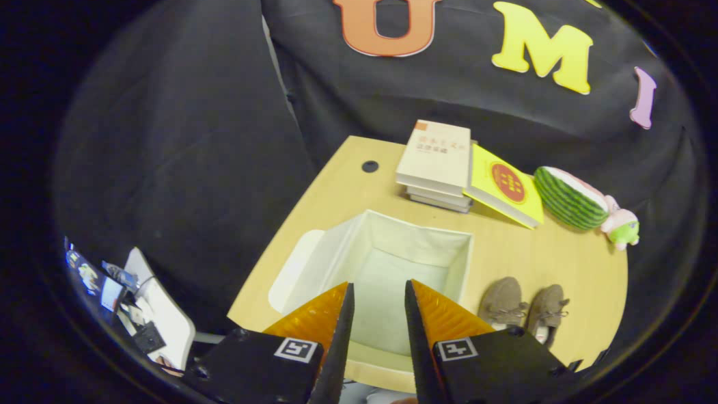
1. Find the distance between the open storage box located at x=389, y=258 and the spot at x=484, y=298. Tell me briefly.
Around 9.5 inches, point to point.
2. Tell me the distance from the viewpoint to the table located at x=548, y=260. Tell me briefly.
About 15.1 inches from the camera.
3. what is distance of the open storage box located at x=389, y=258 to the camera
Tell me briefly.
Depth: 18.5 inches.
4. Please tell me whether the spot at x=484, y=298 or the spot at x=304, y=114 is farther from the camera. Tell me briefly.
The more distant is the spot at x=304, y=114.
5. Which has the larger distance to the camera, the spot at x=430, y=271 or the spot at x=240, y=139? Tell me briefly.
My answer is the spot at x=240, y=139.
6. Can you tell how far the spot at x=285, y=275 is from the camera? Tell me briefly.
Estimated at 18.4 inches.
